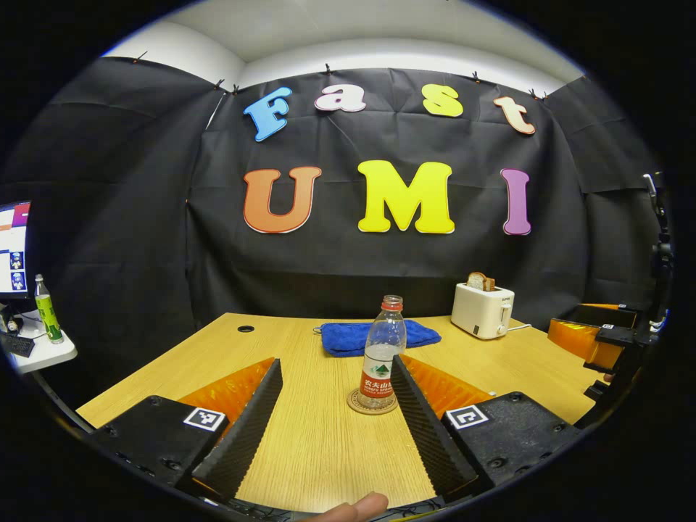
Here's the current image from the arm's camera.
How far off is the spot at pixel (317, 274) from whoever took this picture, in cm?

76.5

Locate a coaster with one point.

(373, 403)

